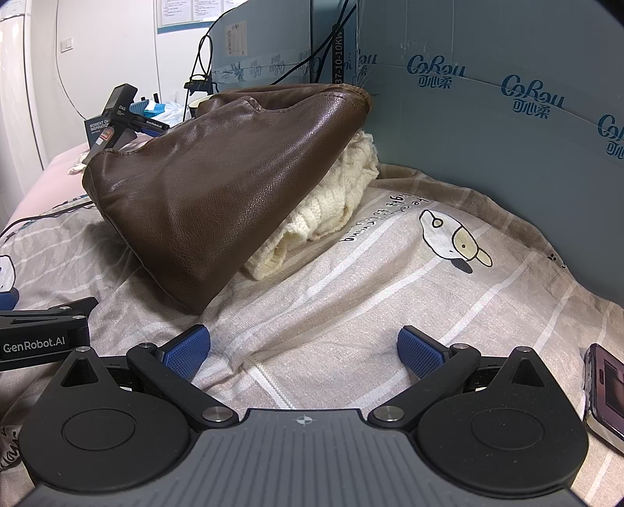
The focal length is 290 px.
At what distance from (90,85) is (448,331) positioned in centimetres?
222.5

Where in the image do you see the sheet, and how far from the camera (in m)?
[390,281], 0.179 m

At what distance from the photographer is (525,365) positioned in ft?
0.216

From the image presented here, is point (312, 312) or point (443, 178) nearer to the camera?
point (312, 312)

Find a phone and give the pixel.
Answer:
(605, 390)

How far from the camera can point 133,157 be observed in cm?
21.5

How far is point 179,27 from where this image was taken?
1433 mm

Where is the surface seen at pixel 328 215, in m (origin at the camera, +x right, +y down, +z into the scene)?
(0.015, -0.028, 0.191)

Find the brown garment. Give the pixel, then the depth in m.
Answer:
(218,187), 0.162 m

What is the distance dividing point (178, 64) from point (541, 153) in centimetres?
222.4

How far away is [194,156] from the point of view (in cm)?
20.9

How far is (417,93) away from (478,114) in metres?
0.061

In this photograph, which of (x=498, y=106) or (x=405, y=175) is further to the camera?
(x=405, y=175)

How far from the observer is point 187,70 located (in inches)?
65.65

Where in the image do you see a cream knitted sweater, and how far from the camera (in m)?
[332,203], 0.193 m

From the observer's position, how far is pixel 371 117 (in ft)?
0.890

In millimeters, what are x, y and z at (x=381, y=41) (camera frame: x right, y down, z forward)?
(74, -209, 217)

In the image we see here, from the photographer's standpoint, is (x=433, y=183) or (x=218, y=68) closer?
(x=433, y=183)

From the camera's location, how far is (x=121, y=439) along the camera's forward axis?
0.133 feet

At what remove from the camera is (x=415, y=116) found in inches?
9.34

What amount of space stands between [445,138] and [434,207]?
0.225ft
